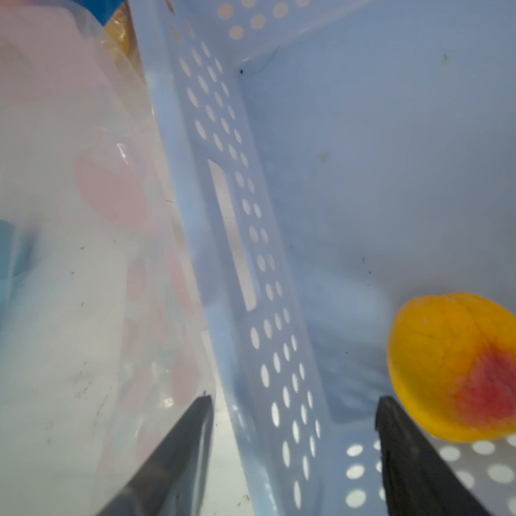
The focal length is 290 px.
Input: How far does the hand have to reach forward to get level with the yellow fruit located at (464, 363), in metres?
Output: 0.022m
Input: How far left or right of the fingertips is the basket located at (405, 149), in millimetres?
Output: right by 65mm
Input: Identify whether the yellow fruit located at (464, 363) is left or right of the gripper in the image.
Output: right
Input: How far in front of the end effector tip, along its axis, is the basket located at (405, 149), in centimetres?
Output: 11.7cm
